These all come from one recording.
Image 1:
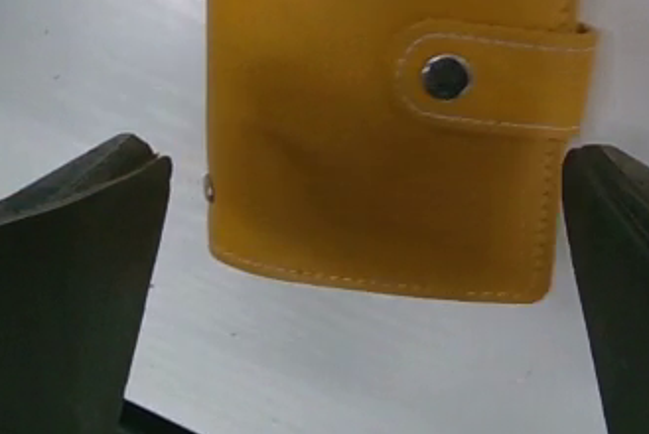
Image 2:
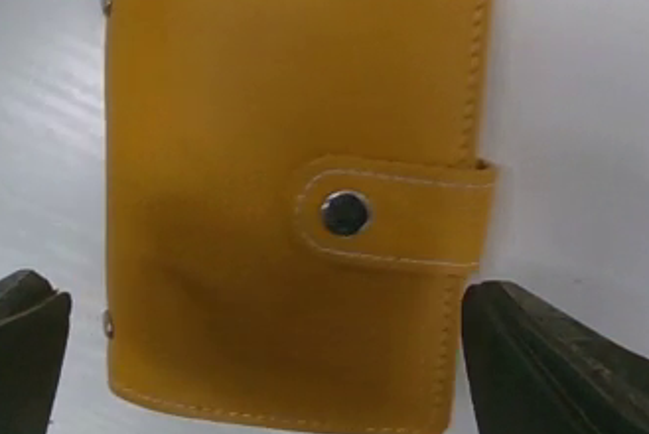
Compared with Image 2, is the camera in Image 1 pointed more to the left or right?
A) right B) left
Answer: B) left
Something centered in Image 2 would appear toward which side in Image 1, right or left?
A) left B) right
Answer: B) right
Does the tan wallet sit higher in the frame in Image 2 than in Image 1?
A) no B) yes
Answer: A) no
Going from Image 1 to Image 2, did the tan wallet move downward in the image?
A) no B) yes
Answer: B) yes
